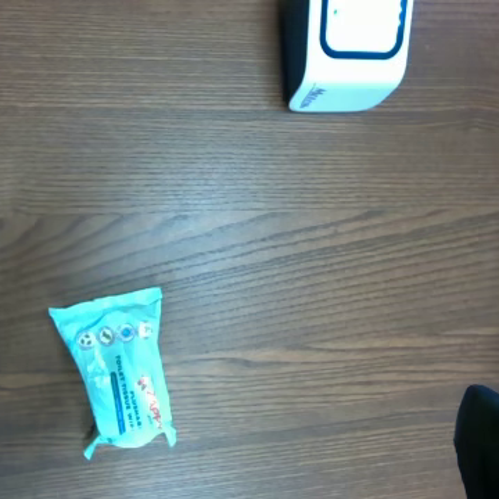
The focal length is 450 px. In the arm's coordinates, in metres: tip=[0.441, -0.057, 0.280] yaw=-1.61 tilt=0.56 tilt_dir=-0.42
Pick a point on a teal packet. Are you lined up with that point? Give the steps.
Teal packet: at (108, 326)
Spot straight below the gripper: (135, 312)
Error right in the image ~ -0.021 m
Error up in the image ~ -0.011 m
Image right, in the arm's axes = (cos(yaw), sin(yaw)) = (cos(-1.61), sin(-1.61)) = (-0.039, -0.999)
Image up, in the arm's axes = (-sin(yaw), cos(yaw)) = (0.999, -0.039)
Move = error right * image right + error up * image up = -0.021 * (-0.039, -0.999) + (-0.011) * (0.999, -0.039) = (-0.010, 0.021) m
Goal = tip + move = (0.441, -0.057) + (-0.010, 0.021) = (0.431, -0.036) m
Length of the move = sqrt((-0.010)**2 + 0.021**2) = 0.023 m
Lined up (within 0.02 m)? 0.023 >= 0.02, so no
